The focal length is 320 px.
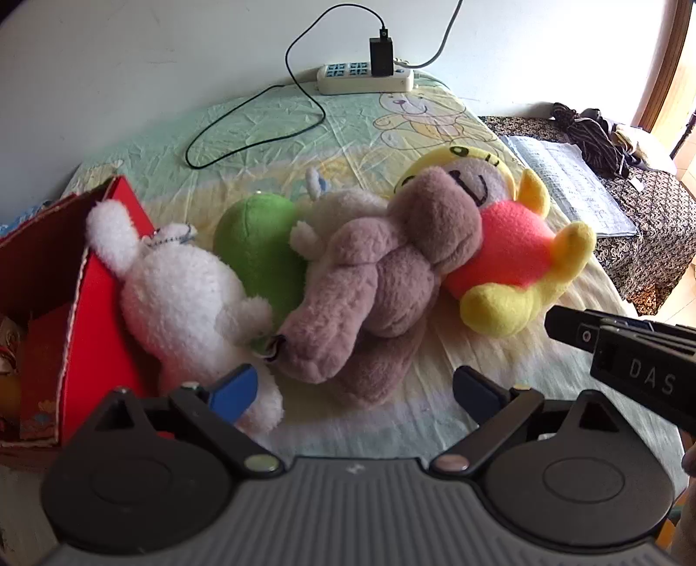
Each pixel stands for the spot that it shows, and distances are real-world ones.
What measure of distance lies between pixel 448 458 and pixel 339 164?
357 mm

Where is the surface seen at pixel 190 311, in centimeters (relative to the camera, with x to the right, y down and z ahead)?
(-8.9, 1.2, 15.5)

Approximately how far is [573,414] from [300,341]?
0.12 meters

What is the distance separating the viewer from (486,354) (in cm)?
23.2

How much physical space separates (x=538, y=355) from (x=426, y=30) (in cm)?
61.0

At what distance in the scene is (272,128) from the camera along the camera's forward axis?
0.42 metres

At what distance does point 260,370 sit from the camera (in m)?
0.17

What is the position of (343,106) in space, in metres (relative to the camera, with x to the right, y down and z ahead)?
(-0.024, -0.287, 0.453)

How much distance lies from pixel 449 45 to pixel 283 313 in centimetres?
64.4

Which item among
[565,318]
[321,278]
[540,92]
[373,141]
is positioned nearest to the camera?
[565,318]

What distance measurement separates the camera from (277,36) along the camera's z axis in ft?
1.42

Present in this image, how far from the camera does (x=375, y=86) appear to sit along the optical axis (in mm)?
466

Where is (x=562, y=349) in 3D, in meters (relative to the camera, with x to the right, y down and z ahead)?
(0.171, 0.051, 0.229)

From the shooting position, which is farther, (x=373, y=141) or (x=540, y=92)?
(x=540, y=92)

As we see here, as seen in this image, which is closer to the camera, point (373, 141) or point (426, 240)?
point (426, 240)

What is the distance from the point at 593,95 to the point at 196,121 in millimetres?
1036

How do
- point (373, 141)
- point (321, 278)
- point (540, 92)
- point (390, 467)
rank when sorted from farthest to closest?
1. point (540, 92)
2. point (373, 141)
3. point (321, 278)
4. point (390, 467)

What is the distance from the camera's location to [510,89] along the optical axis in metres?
0.62

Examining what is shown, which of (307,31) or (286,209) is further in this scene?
(307,31)

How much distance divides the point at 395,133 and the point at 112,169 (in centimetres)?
48.0

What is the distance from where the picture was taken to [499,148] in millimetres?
385

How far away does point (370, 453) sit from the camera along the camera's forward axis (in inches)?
7.75

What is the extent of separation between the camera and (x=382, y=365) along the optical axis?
7.39 inches
